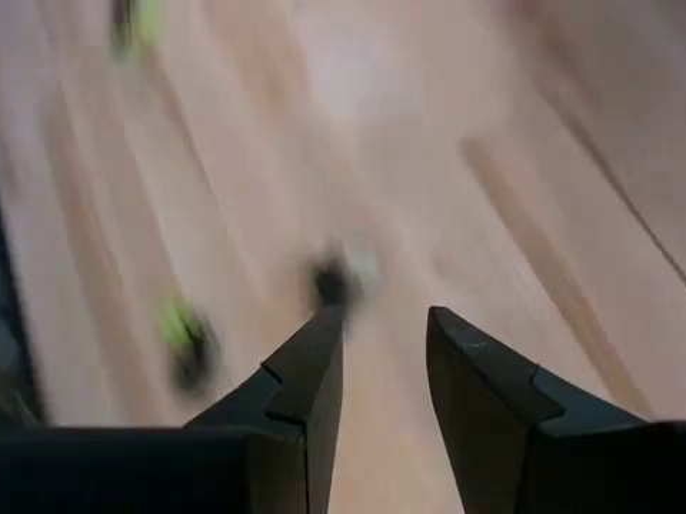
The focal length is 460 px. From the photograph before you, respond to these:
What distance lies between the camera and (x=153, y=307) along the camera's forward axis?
28.4cm

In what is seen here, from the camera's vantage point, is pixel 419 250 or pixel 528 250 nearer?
pixel 528 250

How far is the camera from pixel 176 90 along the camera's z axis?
11.75 inches

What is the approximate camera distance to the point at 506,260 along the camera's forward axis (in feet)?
0.650

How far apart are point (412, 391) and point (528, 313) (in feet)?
0.202

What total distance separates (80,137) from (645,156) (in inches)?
13.76

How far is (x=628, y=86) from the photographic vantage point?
185 mm

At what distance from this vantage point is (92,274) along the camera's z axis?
31.2 centimetres

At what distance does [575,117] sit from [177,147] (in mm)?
224

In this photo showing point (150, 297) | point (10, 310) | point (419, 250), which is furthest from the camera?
point (10, 310)

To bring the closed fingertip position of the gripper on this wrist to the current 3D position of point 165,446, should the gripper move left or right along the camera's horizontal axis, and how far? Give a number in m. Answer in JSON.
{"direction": "left", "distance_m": 0.026}

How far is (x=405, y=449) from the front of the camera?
208mm

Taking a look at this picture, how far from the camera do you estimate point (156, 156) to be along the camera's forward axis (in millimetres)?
299

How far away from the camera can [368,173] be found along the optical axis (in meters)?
0.232

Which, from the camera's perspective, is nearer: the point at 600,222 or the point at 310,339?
the point at 310,339

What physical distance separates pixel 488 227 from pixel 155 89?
0.237m

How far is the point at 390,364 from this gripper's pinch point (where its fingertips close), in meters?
0.111

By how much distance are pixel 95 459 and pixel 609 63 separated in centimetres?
22.2

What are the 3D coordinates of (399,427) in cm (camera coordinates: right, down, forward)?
(2.6, 7.7, 21.0)

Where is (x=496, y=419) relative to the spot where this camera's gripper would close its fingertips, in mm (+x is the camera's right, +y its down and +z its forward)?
(11, 7, -40)

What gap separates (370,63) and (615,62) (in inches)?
4.41

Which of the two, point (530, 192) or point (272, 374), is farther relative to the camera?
point (530, 192)

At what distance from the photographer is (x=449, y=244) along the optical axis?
210 millimetres

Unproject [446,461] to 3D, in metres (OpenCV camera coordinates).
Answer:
(0.045, 0.088, 0.199)

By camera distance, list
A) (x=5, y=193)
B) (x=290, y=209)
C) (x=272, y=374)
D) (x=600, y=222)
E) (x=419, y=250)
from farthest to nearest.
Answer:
1. (x=5, y=193)
2. (x=290, y=209)
3. (x=419, y=250)
4. (x=600, y=222)
5. (x=272, y=374)

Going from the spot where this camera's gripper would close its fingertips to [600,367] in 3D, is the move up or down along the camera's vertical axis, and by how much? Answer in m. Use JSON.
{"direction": "down", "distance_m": 0.025}

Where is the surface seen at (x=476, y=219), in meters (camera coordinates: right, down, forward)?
(0.059, -0.017, 0.206)
